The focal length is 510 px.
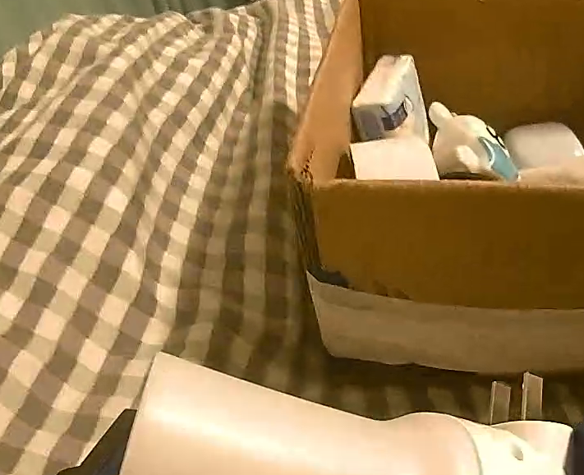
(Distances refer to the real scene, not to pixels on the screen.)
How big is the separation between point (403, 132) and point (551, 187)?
0.118 metres

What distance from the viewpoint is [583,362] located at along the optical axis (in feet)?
0.569

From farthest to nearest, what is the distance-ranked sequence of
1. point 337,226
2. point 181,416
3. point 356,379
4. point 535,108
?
point 535,108 → point 356,379 → point 337,226 → point 181,416

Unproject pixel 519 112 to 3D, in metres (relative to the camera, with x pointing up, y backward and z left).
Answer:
(0.082, -0.293, -0.142)

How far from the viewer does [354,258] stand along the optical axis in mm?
153

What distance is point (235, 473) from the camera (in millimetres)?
83

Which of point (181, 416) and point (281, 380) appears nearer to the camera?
point (181, 416)

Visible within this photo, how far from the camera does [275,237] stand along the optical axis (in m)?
0.241

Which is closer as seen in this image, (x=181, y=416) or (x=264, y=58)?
(x=181, y=416)

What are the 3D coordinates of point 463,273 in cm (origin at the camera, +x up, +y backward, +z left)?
(-1.1, -14.9, -5.3)

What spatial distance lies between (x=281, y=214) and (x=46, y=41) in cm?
20.7

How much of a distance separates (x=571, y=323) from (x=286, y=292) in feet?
0.397

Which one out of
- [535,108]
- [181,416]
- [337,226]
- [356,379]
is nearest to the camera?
[181,416]

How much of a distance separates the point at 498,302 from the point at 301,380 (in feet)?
0.283

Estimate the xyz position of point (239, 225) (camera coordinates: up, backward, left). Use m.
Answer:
(0.006, -0.247, 0.026)

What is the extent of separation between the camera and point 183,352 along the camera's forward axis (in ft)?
0.605

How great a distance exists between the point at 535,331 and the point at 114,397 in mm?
151

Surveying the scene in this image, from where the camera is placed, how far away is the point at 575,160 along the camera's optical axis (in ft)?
0.752

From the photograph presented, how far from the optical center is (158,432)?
0.271 feet

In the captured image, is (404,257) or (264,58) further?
(264,58)

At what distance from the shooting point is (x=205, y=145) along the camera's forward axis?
29.2 centimetres

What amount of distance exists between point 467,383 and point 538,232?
0.274ft

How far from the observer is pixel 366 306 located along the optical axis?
16.7 centimetres
